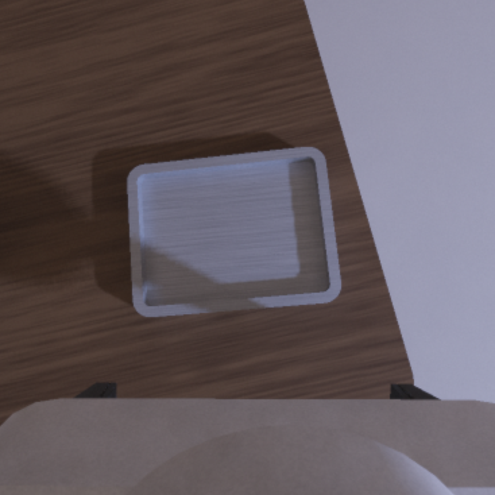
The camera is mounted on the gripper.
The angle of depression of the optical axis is 83°.
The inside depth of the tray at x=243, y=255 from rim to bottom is 0.3 in.
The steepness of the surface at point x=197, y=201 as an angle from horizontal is 0°.
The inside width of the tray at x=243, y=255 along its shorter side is 2.6 in.
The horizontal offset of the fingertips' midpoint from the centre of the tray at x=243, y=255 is 2.7 in.
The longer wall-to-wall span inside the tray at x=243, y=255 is 3.5 in.
